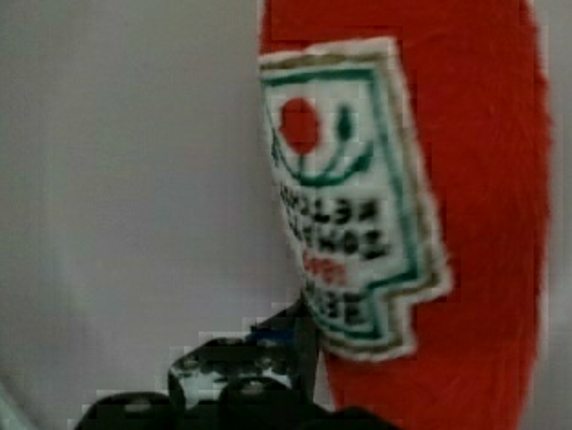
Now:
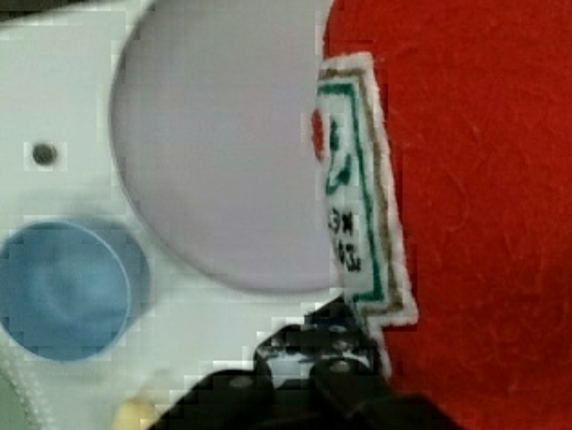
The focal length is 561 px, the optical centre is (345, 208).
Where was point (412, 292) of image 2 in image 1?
moved
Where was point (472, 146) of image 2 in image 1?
moved
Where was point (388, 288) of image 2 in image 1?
moved
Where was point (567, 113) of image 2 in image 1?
moved
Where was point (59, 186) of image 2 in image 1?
out of view
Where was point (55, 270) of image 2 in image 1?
out of view
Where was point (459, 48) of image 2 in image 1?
moved
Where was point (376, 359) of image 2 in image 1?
on the gripper
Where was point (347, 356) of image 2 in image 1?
on the gripper
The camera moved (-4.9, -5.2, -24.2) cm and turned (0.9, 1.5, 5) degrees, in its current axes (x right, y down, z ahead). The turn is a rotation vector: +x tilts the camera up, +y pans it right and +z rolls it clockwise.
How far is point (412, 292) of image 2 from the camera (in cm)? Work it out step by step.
Same point in image 1: it moved, so can't triangulate
Estimated depth ≈ 11.2 cm
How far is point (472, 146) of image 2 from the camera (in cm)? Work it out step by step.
Same point in image 1: it moved, so can't triangulate
Estimated depth ≈ 10.1 cm
